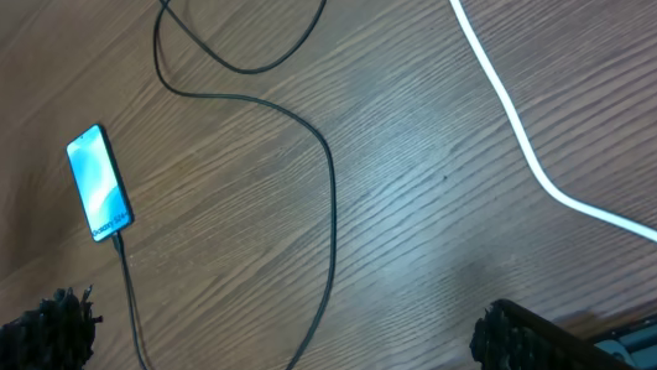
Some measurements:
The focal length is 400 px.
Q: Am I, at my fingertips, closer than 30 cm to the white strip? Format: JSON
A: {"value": false}
